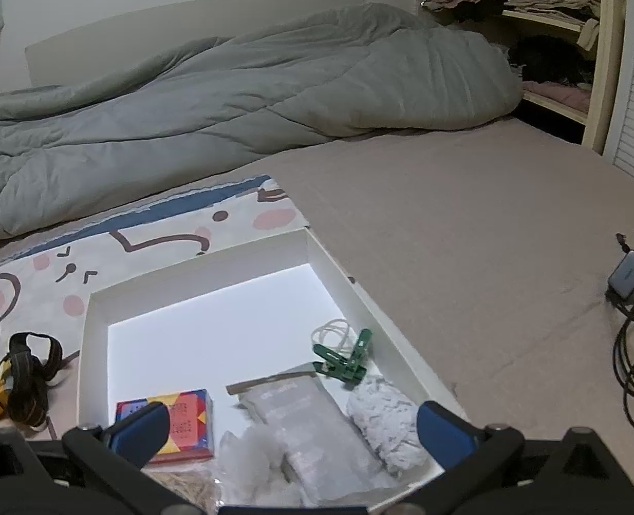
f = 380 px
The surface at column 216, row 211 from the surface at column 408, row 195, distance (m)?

0.315

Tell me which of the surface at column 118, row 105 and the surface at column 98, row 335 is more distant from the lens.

surface at column 118, row 105

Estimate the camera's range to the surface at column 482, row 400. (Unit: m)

0.314

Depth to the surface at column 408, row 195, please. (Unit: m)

0.630

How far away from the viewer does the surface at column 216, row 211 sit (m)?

0.582

